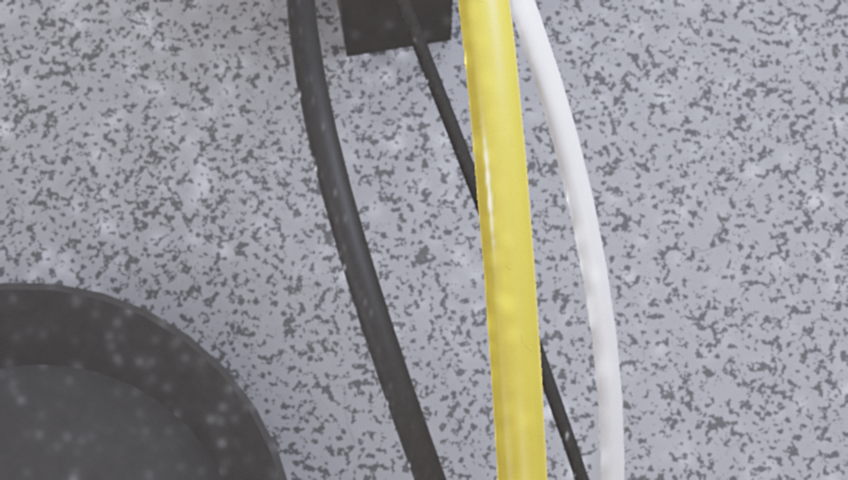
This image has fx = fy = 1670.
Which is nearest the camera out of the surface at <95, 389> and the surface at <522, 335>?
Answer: Measured from the camera, the closer of the surface at <95, 389> and the surface at <522, 335> is the surface at <522, 335>.
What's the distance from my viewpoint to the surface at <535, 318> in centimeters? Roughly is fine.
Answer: The distance from the camera to the surface at <535, 318> comes out to 45 centimetres.
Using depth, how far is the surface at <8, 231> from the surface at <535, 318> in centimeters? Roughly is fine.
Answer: Straight-line distance, the surface at <8, 231> to the surface at <535, 318>: 39 centimetres.
